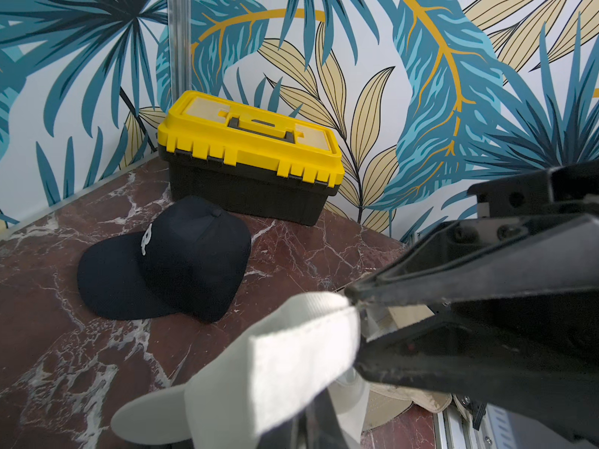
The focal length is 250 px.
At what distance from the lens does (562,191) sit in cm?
10.0

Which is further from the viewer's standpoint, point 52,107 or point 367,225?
point 367,225

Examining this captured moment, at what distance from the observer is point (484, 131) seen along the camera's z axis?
0.55 metres

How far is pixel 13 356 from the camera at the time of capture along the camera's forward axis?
29.4cm

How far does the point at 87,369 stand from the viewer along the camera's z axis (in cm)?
30.5

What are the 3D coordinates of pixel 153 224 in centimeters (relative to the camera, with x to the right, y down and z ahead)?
(-21.6, 0.0, 37.3)

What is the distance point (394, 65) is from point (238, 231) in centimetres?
45.8

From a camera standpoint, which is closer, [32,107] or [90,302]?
[90,302]

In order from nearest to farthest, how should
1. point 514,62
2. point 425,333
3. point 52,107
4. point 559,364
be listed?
point 559,364 < point 425,333 < point 52,107 < point 514,62

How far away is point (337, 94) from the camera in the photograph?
588mm

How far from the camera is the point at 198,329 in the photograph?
0.37 meters

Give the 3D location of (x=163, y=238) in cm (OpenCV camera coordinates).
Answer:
(-19.1, 1.9, 35.6)

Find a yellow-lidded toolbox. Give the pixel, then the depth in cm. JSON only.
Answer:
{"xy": [249, 156], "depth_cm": 47.3}

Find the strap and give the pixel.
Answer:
(300, 345)

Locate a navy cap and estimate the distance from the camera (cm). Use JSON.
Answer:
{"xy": [175, 260], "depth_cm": 34.7}

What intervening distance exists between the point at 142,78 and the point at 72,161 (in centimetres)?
23.0

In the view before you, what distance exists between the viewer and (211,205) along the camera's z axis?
406mm

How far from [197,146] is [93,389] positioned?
352 mm

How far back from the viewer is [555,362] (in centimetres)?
8.3

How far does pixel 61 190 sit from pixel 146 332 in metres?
0.35
